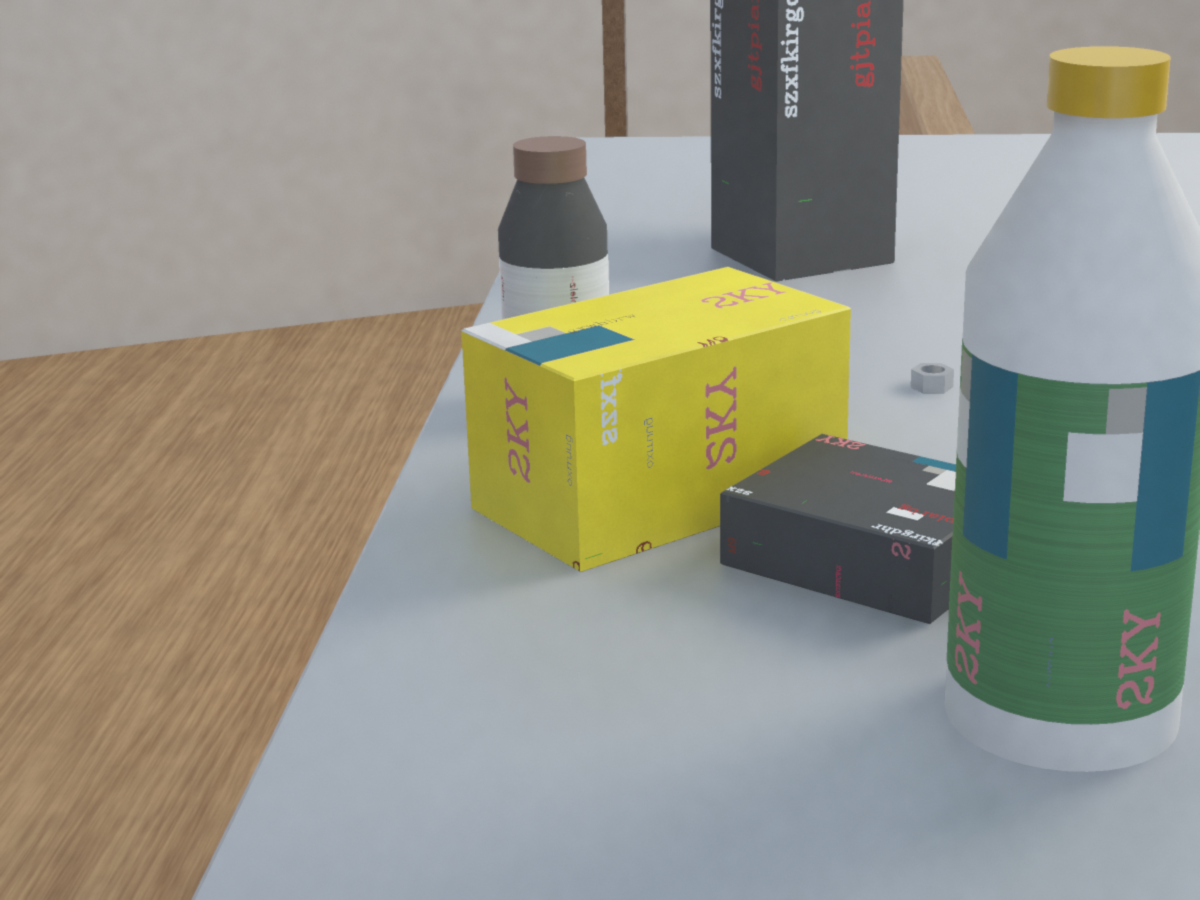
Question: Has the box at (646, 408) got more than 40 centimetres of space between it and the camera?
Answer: Yes.

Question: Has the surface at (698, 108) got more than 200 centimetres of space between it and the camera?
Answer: Yes.

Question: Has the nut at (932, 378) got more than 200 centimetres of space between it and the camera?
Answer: No.

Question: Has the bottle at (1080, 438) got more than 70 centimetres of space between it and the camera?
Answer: No.

